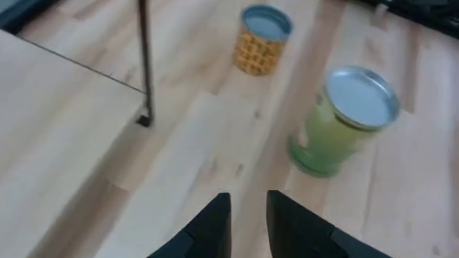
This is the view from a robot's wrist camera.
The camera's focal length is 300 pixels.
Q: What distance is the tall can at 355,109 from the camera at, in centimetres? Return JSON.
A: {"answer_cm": 24.6}
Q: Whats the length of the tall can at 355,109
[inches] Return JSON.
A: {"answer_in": 4.5}
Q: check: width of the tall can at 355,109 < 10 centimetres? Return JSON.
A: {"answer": true}
